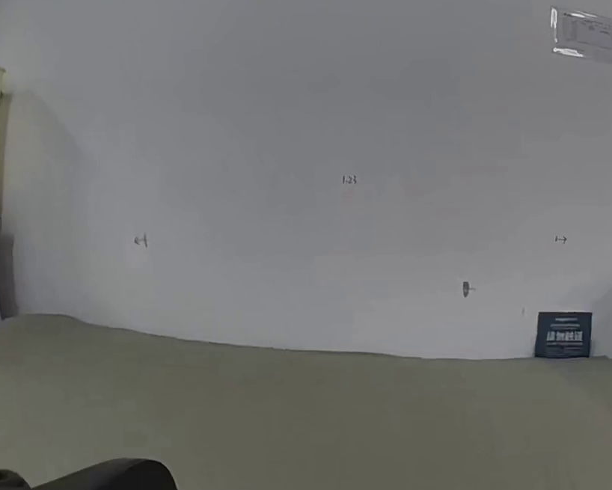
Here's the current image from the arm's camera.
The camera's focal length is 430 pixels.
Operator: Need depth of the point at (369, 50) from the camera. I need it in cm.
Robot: 111.9 cm.
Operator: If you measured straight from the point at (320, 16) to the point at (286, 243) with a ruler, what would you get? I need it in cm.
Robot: About 66.4 cm.
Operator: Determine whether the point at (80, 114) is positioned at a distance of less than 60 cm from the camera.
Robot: Nope
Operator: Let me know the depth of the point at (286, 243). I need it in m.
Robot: Close to 1.204 m.
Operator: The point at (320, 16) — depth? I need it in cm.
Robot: Around 114.1 cm.
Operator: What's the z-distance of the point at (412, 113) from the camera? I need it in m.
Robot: 1.108 m or so.
